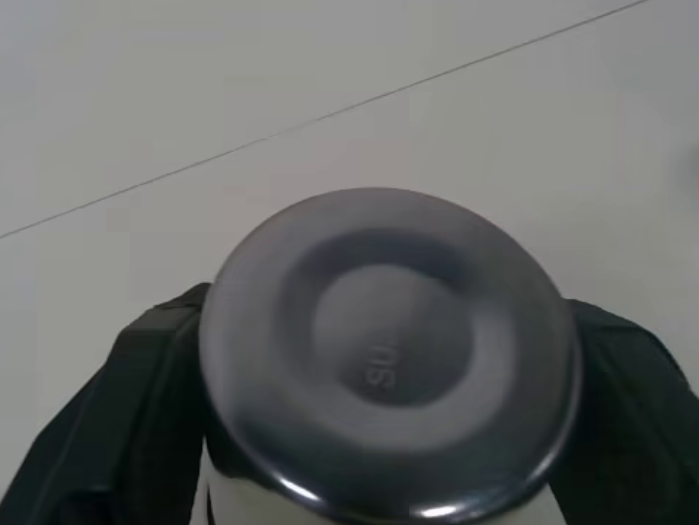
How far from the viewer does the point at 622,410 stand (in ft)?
0.221

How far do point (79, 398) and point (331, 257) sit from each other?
0.036 meters

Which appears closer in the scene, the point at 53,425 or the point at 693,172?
the point at 53,425

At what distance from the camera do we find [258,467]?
0.064m

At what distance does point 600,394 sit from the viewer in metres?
0.071

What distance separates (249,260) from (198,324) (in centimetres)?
1.2

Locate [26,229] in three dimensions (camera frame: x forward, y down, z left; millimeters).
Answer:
(183, -11, 107)

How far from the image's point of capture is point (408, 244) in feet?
0.264

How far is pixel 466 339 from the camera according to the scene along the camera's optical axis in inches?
2.88

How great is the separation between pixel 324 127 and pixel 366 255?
140 mm

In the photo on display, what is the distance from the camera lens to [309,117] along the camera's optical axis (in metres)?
0.214

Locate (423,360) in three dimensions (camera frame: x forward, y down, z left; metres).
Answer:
(0.071, 0.012, -0.009)

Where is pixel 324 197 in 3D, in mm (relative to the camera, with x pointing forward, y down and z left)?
(86, -10, 4)

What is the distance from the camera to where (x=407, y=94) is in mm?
221

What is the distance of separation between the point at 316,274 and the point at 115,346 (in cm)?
2.7

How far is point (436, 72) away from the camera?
229mm

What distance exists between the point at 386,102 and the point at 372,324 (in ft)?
0.523

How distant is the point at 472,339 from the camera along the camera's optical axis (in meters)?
0.073

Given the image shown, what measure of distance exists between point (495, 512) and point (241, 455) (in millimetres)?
29

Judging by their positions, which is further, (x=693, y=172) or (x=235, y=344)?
(x=693, y=172)
